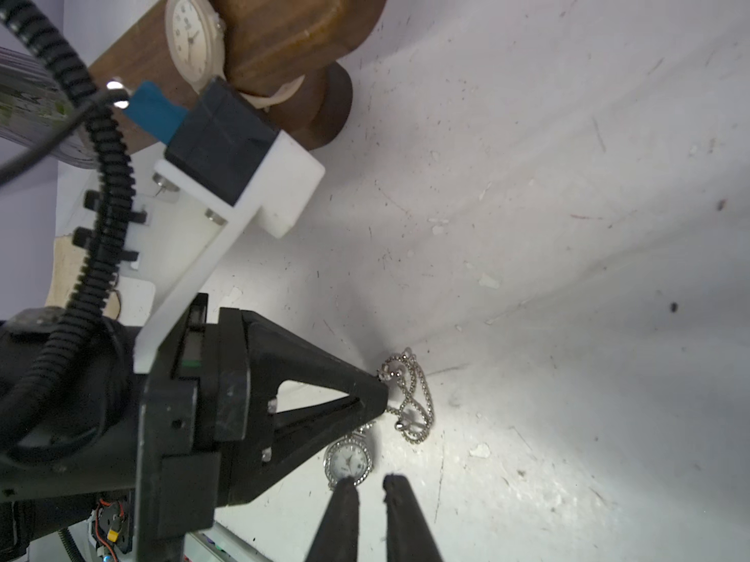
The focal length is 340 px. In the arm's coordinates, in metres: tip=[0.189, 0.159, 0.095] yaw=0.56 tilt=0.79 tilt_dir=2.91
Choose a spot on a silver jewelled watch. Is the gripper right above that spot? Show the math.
Silver jewelled watch: at (348, 461)
Spot straight below the gripper: (472, 425)
Error right in the image ≈ -0.075 m
Error up in the image ≈ -0.031 m
Image right, in the arm's axes = (cos(yaw), sin(yaw)) = (cos(0.56), sin(0.56)) = (0.847, 0.531)
Image up, in the arm's axes = (-sin(yaw), cos(yaw)) = (-0.531, 0.847)
Move = error right · image right + error up · image up = -0.075 · (0.847, 0.531) + (-0.031) · (-0.531, 0.847) = (-0.047, -0.066) m
New position = tip + move = (0.189, 0.159) + (-0.047, -0.066) = (0.142, 0.093) m
Length of the move = √((-0.047)² + (-0.066)²) = 0.081 m
Lined up (within 0.02 m)? 0.081 ≥ 0.02, so no
